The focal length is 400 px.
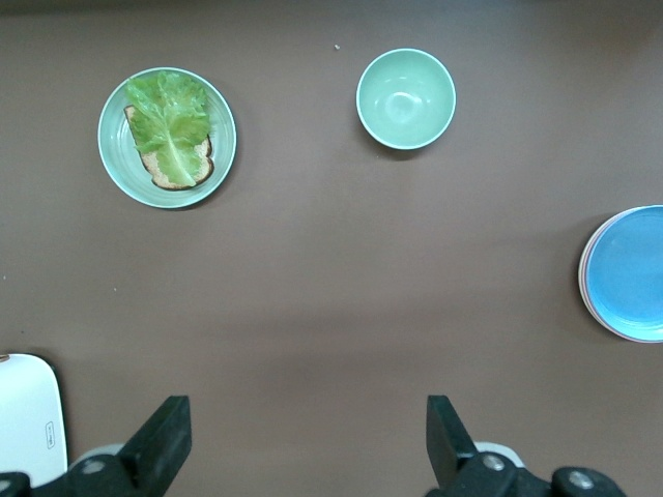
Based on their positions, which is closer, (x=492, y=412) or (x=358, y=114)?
(x=358, y=114)

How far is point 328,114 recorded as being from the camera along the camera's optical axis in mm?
595

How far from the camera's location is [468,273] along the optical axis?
0.609 meters

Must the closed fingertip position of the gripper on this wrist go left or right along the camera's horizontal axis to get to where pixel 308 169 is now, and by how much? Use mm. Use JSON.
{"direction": "left", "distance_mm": 29}

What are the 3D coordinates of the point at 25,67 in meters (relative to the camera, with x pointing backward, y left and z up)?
(-0.592, 0.460, 0.275)

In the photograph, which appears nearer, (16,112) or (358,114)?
(358,114)

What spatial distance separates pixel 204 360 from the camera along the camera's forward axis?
2.036 feet

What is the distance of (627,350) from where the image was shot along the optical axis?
2.023 feet

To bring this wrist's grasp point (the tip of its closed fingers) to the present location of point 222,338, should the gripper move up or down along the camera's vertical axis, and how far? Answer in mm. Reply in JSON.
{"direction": "down", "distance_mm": 69}

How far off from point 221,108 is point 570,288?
23.23 inches

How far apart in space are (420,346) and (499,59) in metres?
0.445

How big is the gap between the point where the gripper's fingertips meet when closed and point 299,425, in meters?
0.509

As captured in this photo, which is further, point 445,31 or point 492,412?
point 492,412

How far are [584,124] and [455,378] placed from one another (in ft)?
1.408

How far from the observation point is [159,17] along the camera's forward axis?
0.587 meters

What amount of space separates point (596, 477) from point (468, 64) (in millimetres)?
611

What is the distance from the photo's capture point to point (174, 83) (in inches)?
22.40

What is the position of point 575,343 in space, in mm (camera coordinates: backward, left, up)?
(-616, -372, -140)

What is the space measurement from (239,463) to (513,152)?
2.098 ft

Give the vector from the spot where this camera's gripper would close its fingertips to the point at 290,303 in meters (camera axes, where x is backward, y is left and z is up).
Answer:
(-0.449, 0.057, -0.015)

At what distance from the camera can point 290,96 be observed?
0.593 metres

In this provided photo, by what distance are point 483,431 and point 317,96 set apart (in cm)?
57.3

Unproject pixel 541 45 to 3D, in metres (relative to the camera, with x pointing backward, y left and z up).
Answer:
(-0.586, -0.304, 0.306)

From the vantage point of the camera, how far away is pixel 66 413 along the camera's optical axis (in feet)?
2.060

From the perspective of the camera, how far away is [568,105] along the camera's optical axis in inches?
23.28
